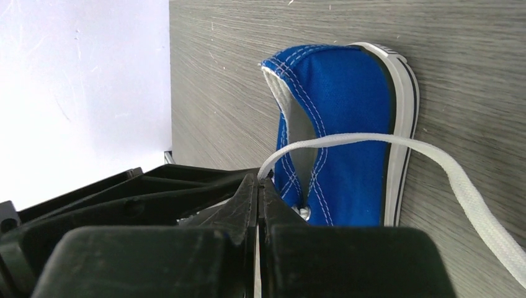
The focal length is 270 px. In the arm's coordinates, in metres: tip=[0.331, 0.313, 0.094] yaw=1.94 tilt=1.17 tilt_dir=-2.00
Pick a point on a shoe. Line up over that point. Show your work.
Shoe: at (347, 124)
Going straight down, the gripper lands at: (259, 180)
Error right in the picture ≈ 0.028 m
Error up in the picture ≈ 0.032 m
Picture right, in the arm's axes = (cos(yaw), sin(yaw)) = (cos(1.94), sin(1.94)) = (-0.361, 0.933)
Picture up, in the arm's axes = (-sin(yaw), cos(yaw)) = (-0.933, -0.361)
Move = error right × picture right + error up × picture up = 0.028 × (-0.361, 0.933) + 0.032 × (-0.933, -0.361) = (-0.040, 0.015) m
Goal = tip + move = (0.331, 0.313) + (-0.040, 0.015) = (0.291, 0.328) m
Length of the move = √((-0.040)² + 0.015²) = 0.043 m
Lined up before moving (within 0.02 m)? 0.043 ≥ 0.02, so no
